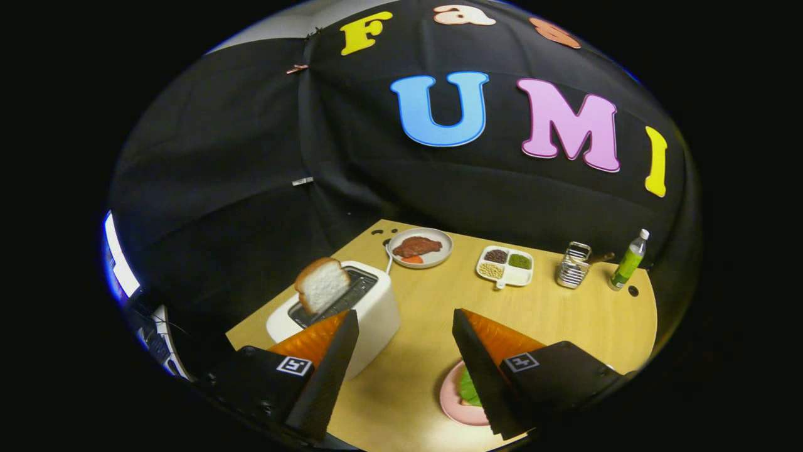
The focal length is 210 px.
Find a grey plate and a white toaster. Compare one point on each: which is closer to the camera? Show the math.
Grey plate: at (439, 257), depth ≈ 59.4 cm
White toaster: at (370, 308), depth ≈ 25.7 cm
Depths: 25.7 < 59.4
Answer: white toaster
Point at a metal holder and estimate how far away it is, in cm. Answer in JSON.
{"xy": [573, 267], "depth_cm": 40.7}
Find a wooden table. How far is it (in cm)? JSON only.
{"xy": [565, 314], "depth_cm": 34.0}
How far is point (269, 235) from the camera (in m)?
0.708
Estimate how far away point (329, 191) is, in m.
0.876
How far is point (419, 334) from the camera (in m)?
0.370
